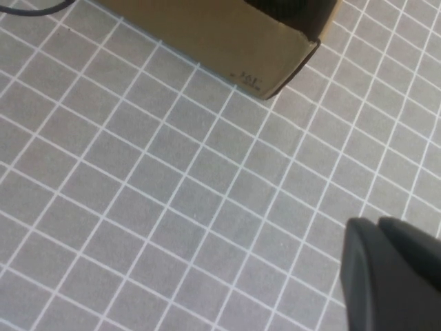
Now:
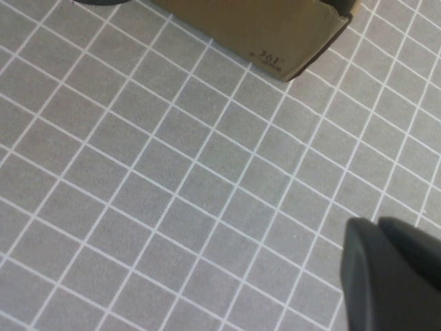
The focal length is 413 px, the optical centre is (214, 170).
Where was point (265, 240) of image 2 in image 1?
[253, 248]
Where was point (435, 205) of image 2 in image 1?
[416, 213]
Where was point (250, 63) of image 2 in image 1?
[235, 83]
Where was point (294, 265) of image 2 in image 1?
[281, 271]
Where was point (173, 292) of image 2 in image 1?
[165, 298]
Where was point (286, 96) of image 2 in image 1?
[271, 112]
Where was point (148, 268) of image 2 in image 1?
[141, 276]
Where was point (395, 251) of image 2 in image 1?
on the gripper
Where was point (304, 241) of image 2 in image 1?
[290, 248]
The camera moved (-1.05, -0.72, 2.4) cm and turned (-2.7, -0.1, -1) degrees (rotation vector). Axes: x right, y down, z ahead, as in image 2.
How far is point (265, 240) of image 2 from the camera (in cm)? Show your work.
Match in image 1: (253, 248)
Lens distortion: small
Without the rotation = (253, 248) rotated by (2.7, 0.1, 1) degrees = (252, 229)
Shift in x = 252 - 265 = -13 px
Pixels from centre = 252 - 214 = 38 px
Depth = (focal length * move right - pixels from centre * move ahead) / shift = (413 * (-1.05) - 38 * 2.4) / (-13) = (-433.65 - 91.2) / (-13) = -524.85 / (-13) = 40.4 cm
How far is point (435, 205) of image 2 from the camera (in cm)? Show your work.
Match in image 1: (416, 213)
Lens distortion: small
Without the rotation = (416, 213) rotated by (2.7, 0.1, 1) degrees = (415, 197)
Shift in x = 415 - 435 = -20 px
Pixels from centre = 415 - 214 = 201 px
Depth = (focal length * move right - pixels from centre * move ahead) / shift = (413 * (-1.05) - 201 * 2.4) / (-20) = (-433.65 - 482.4) / (-20) = -916.05 / (-20) = 45.8 cm
